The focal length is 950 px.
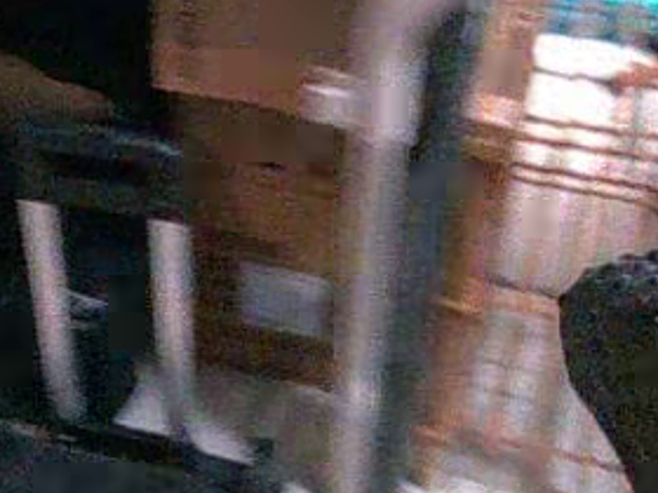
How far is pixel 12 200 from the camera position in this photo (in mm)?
1020

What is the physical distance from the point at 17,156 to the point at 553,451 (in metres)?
0.68

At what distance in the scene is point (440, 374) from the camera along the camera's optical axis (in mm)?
985

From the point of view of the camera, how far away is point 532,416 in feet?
3.84

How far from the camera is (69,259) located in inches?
39.42

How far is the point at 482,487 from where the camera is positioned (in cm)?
109.5

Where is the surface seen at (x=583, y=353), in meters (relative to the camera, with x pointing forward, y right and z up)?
(0.108, 0.027, -0.011)

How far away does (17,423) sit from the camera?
40.84 inches

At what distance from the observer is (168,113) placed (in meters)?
0.97

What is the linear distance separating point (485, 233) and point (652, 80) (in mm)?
195

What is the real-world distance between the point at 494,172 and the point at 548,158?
89mm

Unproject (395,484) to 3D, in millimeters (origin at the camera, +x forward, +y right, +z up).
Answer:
(1037, 68, -252)

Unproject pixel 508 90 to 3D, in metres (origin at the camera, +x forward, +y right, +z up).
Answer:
(0.898, 0.160, 0.142)

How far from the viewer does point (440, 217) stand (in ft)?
2.78

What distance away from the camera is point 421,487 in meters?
1.09
